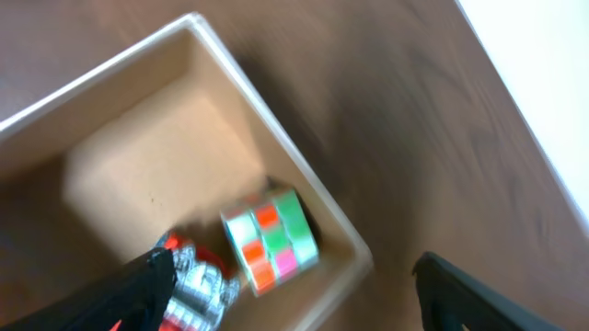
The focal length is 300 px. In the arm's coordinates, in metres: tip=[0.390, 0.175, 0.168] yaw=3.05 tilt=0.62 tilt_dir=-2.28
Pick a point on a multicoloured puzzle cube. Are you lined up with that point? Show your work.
Multicoloured puzzle cube: at (267, 225)
Going straight down, the gripper lands at: (224, 223)
Gap right in the image ≈ 0.029 m
Gap up in the image ≈ -0.002 m
Image right, in the arm's axes = (cos(yaw), sin(yaw)) = (cos(3.05), sin(3.05)) = (-0.996, 0.091)
Image up, in the arm's axes = (-sin(yaw), cos(yaw)) = (-0.091, -0.996)
Move = gap right × image right + gap up × image up = 0.029 × (-0.996, 0.091) + (-0.002) × (-0.091, -0.996) = (-0.029, 0.005) m
Goal = tip + move = (0.390, 0.175) + (-0.029, 0.005) = (0.361, 0.180) m
Length of the move = √((-0.029)² + 0.005²) = 0.029 m
Lined up (within 0.02 m)? 0.029 ≥ 0.02, so no
